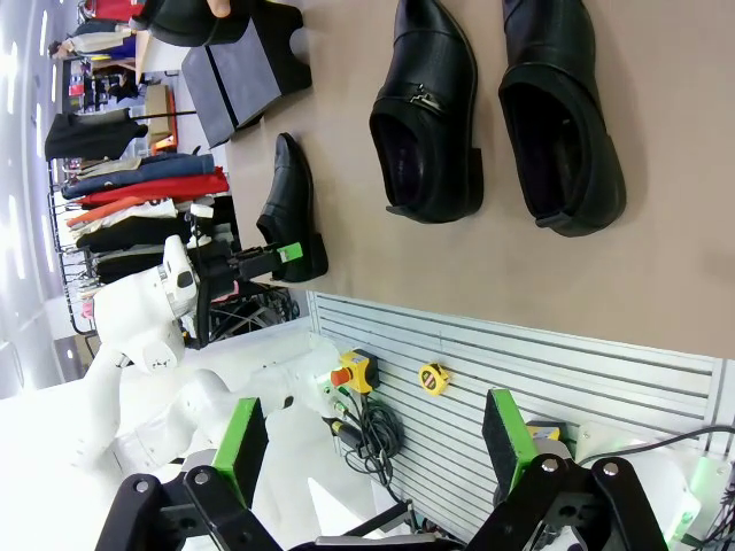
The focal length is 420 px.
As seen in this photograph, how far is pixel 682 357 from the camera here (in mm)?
391

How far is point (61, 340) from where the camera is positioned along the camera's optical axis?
4.945 meters

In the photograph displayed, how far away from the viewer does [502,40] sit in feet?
1.175

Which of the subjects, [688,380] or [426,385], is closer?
[688,380]

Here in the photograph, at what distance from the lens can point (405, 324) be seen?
32.77 inches

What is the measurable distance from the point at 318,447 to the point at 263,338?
650 mm

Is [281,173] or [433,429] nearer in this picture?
[281,173]

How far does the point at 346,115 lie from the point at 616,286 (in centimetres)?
45.0

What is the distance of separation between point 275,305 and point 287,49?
10.127ft

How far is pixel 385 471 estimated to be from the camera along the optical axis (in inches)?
37.92

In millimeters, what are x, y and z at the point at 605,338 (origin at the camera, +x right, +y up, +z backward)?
(224, -53, -351)

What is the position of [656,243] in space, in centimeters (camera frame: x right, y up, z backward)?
(24.1, 3.2, -29.3)

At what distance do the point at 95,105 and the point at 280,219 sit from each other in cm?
723.8

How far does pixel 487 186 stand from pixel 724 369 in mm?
354

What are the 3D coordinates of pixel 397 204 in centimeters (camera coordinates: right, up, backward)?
(2.9, 7.8, -42.1)

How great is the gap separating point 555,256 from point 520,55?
194 millimetres

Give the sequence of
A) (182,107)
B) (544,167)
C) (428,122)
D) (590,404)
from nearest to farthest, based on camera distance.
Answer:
(544,167) < (428,122) < (590,404) < (182,107)

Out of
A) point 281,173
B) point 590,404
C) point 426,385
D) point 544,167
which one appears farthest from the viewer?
point 426,385

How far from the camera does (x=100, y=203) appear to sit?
159.9 centimetres

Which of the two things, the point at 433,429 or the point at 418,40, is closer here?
the point at 418,40

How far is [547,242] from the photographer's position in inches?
15.17

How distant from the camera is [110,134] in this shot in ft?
5.429

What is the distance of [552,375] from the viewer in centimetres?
56.2
